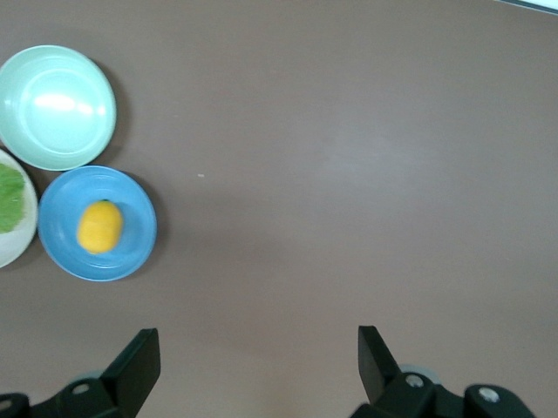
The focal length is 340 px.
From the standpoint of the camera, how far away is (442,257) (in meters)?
0.59

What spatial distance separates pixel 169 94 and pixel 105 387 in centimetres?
53.8

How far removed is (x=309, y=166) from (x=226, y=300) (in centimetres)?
27.9

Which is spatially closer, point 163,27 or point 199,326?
point 163,27

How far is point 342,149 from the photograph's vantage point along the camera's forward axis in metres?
0.57

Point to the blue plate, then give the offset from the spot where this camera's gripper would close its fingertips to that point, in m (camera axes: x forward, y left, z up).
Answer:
[135,249], offset (0.419, 0.242, -0.008)

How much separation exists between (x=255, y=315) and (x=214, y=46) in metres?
0.47

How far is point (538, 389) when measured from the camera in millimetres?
622

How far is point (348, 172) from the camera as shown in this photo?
0.58 meters

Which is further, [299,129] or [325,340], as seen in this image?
[325,340]

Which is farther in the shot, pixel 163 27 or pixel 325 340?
pixel 325 340

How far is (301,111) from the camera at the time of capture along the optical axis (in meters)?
0.57

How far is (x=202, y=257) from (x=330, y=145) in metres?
0.30

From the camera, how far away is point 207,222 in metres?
0.59

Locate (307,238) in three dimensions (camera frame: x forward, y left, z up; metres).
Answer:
(0.592, -0.046, -0.049)

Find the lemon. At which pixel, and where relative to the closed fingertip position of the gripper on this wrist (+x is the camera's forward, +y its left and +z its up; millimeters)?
(98, 227), offset (367, 278, 32)

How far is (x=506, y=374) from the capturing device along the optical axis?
0.62 meters

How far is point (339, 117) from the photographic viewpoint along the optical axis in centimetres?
56.7

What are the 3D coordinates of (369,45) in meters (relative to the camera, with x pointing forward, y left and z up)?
(0.553, -0.145, 0.272)
